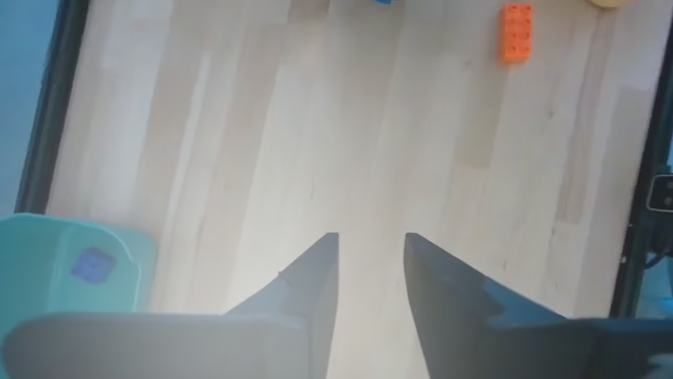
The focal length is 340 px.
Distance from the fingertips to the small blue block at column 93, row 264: 41 centimetres.
